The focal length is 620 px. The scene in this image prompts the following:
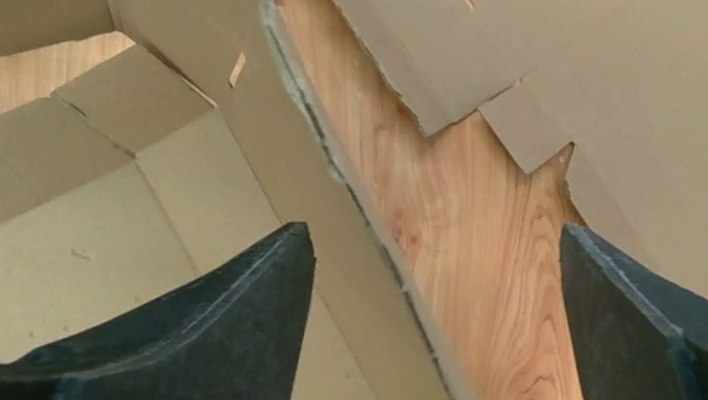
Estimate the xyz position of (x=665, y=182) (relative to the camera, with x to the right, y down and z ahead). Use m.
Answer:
(0.233, -0.012, 0.432)

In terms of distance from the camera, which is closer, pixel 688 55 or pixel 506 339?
pixel 506 339

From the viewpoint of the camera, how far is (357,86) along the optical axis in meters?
0.417

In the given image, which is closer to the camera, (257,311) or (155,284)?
(257,311)

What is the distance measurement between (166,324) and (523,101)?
0.369 meters

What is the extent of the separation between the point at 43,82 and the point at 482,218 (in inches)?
11.36

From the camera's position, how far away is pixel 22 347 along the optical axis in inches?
15.04

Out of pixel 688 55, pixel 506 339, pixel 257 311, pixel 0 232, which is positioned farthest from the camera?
pixel 688 55

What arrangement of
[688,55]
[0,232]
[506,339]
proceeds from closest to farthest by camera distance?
[0,232], [506,339], [688,55]

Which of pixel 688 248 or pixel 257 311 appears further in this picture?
pixel 688 248

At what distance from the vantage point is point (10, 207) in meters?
0.386

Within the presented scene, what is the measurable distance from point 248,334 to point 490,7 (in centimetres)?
37.1

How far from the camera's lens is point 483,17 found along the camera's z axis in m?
0.428

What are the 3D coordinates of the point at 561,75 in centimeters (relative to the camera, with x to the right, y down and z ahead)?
(15.2, -9.1, 43.0)

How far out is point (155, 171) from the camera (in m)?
0.395

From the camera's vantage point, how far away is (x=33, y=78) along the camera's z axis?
1.297 feet

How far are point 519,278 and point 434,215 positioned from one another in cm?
7.4

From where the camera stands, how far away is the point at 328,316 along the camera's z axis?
1.317 ft

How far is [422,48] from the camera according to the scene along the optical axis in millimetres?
421

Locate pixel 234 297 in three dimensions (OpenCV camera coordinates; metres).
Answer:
(-0.020, 0.016, 0.110)

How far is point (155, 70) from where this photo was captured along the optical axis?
38.5 cm

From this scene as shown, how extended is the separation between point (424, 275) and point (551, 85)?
0.541 feet

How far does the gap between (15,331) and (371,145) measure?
0.768 ft
